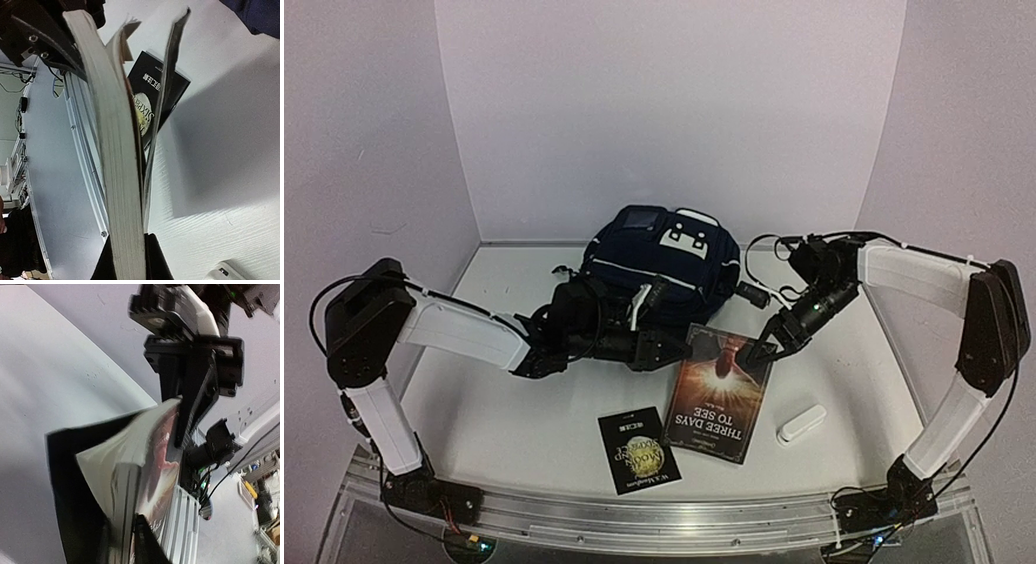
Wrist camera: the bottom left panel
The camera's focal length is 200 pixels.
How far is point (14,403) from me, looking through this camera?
It's about 0.258 m away.
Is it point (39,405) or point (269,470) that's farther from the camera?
It's point (269,470).
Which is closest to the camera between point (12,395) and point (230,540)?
The nearer one is point (12,395).
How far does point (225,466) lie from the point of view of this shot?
0.723 m.
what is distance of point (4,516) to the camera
About 0.170 m from the camera.
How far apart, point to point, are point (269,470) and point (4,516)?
Estimated: 3.155 m.
